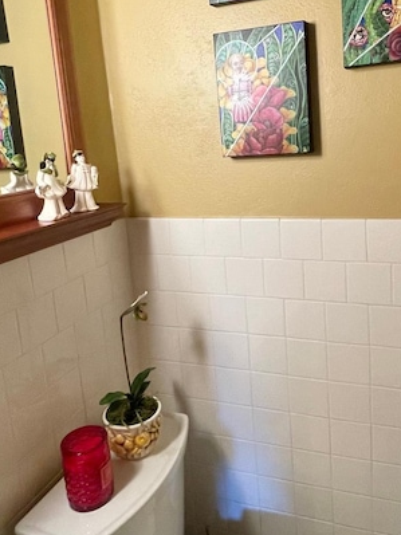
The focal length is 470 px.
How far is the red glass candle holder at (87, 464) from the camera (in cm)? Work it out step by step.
Opposite edges: (81, 426), (93, 511)
Actual span ≈ 17.4 cm
Span in pixels = √((93 - 81)² + (511 - 426)²) = 86 px
Distance from the camera = focal length · actual span / span in pixels = 470 · 17.4 / 86 = 95.1 cm
